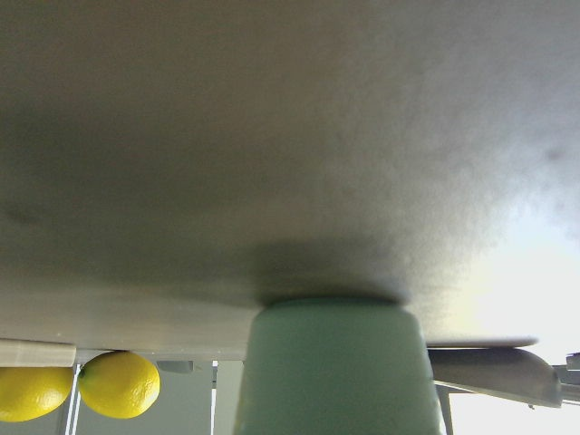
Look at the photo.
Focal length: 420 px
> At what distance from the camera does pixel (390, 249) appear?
Roughly 77 millimetres
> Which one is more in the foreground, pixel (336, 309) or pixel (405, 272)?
Pixel (405, 272)
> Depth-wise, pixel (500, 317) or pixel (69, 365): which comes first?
Pixel (500, 317)
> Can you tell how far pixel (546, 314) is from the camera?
Roughly 168 millimetres
